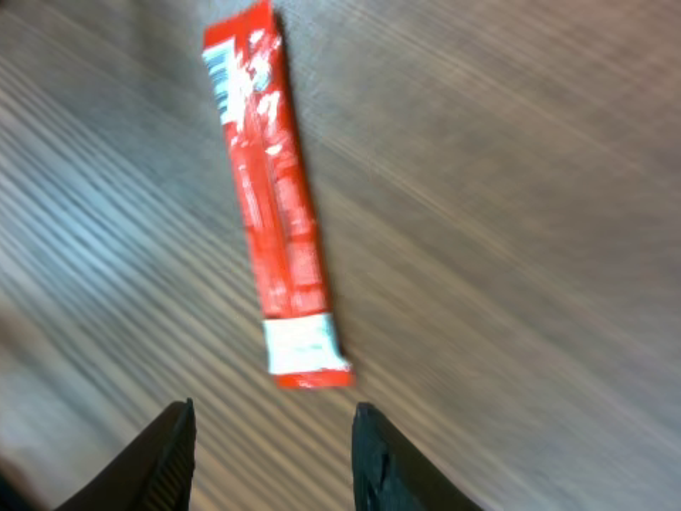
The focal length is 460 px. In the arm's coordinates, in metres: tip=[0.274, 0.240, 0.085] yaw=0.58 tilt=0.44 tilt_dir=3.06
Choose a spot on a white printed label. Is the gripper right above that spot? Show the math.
White printed label: pixel (302, 352)
Going straight down, the gripper lands at: (360, 303)
Offset right in the picture ≈ -0.023 m
Offset up in the picture ≈ -0.022 m
Picture right, in the arm's axes = (cos(yaw), sin(yaw)) = (cos(0.58), sin(0.58)) = (0.836, 0.548)
Picture up, in the arm's axes = (-sin(yaw), cos(yaw)) = (-0.548, 0.836)
Move = offset right · picture right + offset up · picture up = -0.023 · (0.836, 0.548) + (-0.022) · (-0.548, 0.836) = (-0.007, -0.031) m
Target = tip + move = (0.274, 0.240) + (-0.007, -0.031) = (0.267, 0.209) m
Distance to move = √((-0.007)² + (-0.031)²) = 0.032 m
Lined up (within 0.02 m)? 0.032 ≥ 0.02, so no
